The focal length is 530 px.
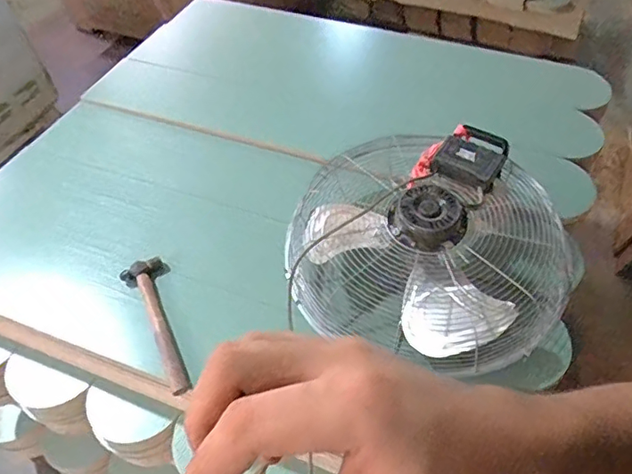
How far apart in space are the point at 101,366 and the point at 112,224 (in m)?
0.320

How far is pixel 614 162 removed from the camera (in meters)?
2.000

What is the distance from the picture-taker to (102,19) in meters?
2.559

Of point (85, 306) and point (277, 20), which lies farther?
point (277, 20)

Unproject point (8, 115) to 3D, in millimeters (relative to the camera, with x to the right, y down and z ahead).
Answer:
(-1068, -424, 1902)

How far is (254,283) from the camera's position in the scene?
1014mm

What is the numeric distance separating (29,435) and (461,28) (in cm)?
221.9

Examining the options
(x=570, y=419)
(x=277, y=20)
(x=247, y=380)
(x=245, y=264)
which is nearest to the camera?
(x=247, y=380)

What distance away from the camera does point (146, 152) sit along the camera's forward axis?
4.112ft

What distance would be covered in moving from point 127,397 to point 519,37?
216.5 centimetres

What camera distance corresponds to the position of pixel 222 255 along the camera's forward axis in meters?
1.071

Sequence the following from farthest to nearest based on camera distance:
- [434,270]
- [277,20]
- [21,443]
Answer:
[277,20] > [21,443] > [434,270]

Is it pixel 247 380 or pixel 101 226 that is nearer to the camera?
pixel 247 380

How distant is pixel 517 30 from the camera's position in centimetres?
227.1

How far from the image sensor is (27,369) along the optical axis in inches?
42.04

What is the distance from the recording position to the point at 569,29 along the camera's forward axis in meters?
2.107

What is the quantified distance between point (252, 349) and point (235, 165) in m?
1.026

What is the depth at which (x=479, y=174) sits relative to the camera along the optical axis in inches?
36.45

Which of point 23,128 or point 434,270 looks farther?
point 23,128

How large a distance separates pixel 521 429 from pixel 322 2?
2.656m

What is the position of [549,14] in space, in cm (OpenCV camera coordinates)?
(97.6, -92.9, 216.2)

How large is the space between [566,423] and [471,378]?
0.550 m

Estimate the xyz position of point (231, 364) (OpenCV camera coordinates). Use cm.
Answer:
(-3.5, 5.3, 22.2)
